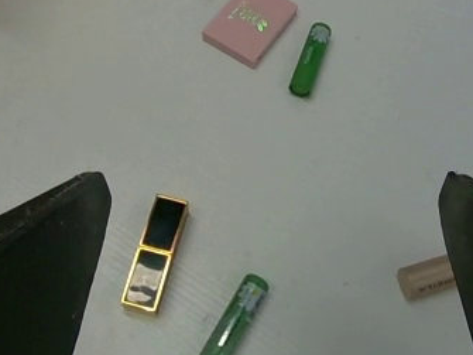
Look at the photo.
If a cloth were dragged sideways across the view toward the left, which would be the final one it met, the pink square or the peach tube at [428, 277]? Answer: The pink square
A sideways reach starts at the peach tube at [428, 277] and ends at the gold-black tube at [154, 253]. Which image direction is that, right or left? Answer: Left
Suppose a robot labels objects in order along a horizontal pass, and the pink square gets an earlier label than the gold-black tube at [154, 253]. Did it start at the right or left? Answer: Right
